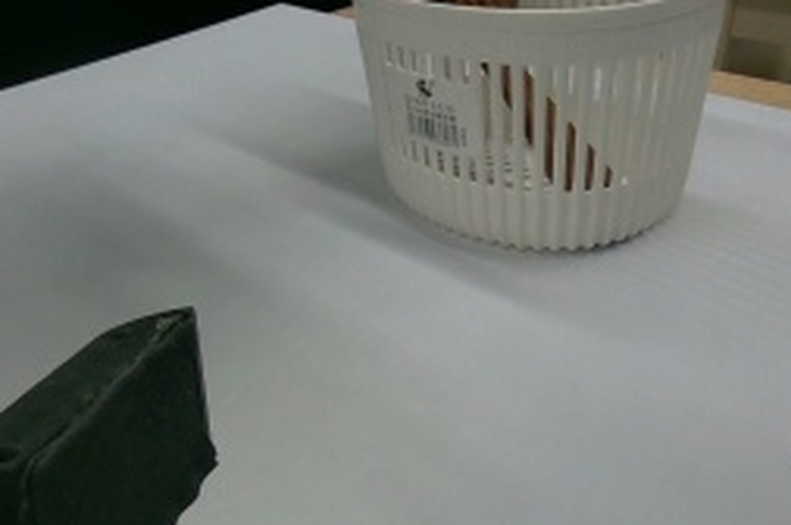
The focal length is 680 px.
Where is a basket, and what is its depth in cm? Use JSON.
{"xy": [536, 98], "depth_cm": 24.6}
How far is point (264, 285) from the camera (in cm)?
28.3
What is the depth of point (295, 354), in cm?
24.8
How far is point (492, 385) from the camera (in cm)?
22.9
